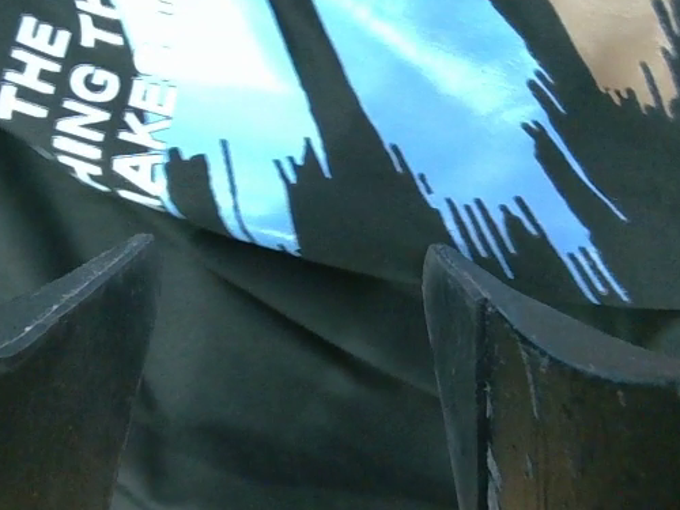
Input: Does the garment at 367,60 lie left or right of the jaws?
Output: Right.
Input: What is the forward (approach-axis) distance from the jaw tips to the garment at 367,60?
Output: About 4.3 cm.
